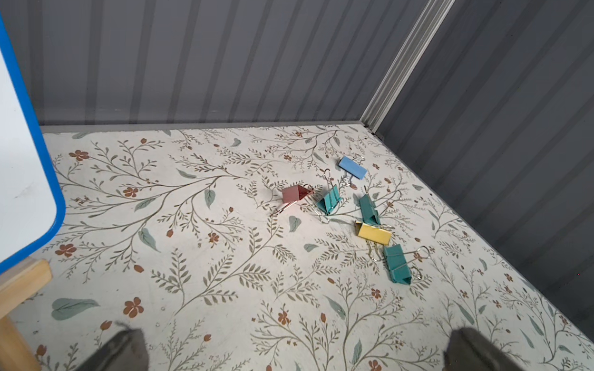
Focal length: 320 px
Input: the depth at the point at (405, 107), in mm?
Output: 796 mm
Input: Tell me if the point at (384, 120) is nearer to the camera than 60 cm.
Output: No
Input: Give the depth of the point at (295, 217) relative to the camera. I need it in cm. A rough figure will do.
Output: 45 cm
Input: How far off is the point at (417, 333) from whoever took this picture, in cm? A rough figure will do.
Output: 40 cm
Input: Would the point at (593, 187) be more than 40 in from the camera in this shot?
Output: No
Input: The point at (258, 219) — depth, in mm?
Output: 420 mm
